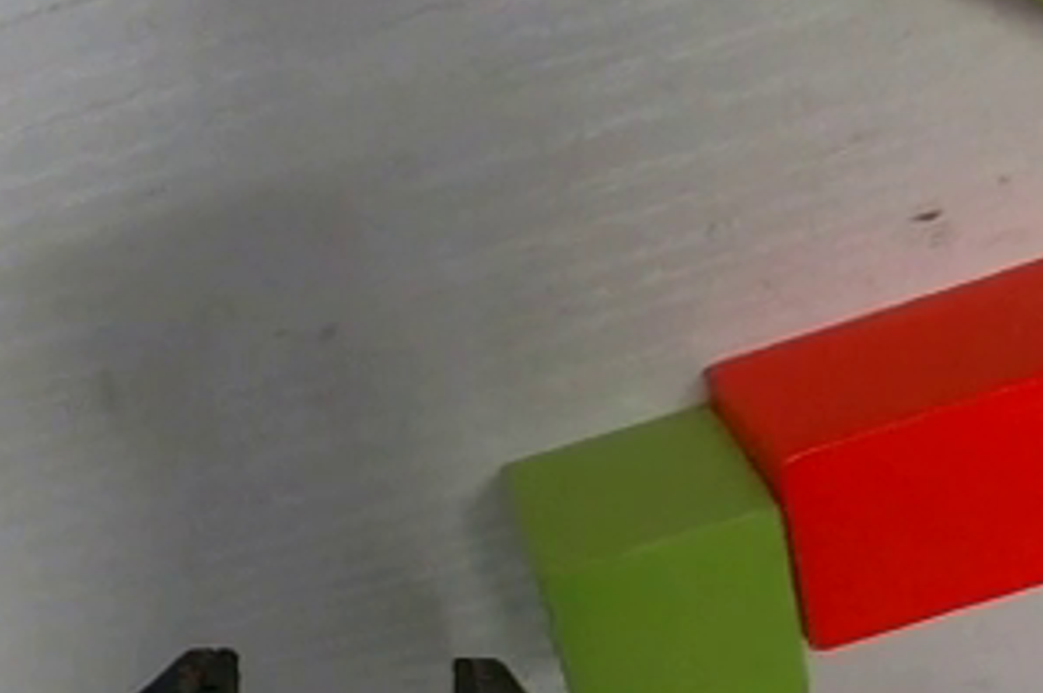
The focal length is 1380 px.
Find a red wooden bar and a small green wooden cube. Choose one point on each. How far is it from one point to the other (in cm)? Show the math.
Red wooden bar: at (1013, 428), depth ≈ 13.4 cm
Small green wooden cube: at (659, 582), depth ≈ 13.8 cm
Difference across the image ≈ 3.7 cm
Depth difference = 13.8 − 13.4 = 0.4 cm
Total distance = √(difference across the image² + depth difference²) = √(3.7² + 0.4²) = 3.7 cm
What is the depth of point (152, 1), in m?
0.131
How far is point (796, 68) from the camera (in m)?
0.139
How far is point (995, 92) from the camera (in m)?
0.142
